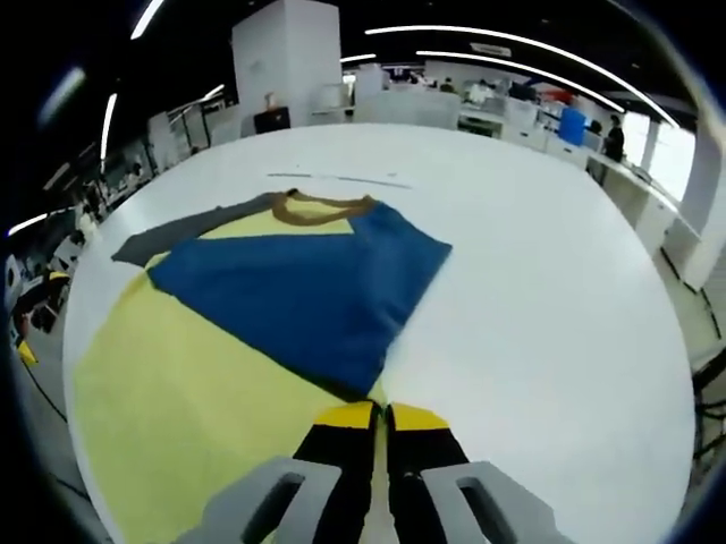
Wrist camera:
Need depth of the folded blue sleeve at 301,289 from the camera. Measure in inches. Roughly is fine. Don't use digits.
seven inches
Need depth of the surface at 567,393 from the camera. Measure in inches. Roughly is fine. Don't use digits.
four inches
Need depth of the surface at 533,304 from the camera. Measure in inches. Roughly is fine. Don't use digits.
six inches
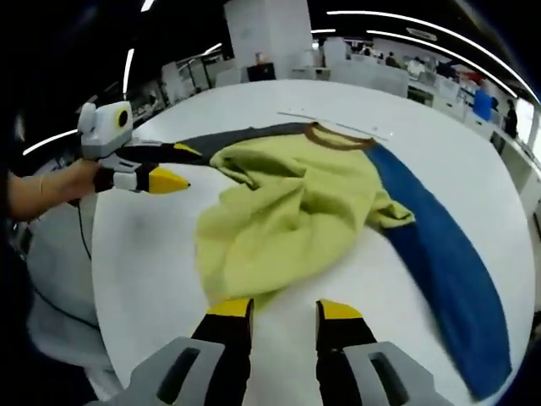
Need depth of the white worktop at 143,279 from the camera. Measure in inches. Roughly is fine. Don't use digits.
six inches
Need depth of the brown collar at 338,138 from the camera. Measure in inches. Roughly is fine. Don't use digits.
eleven inches
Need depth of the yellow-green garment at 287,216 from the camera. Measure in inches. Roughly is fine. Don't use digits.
six inches
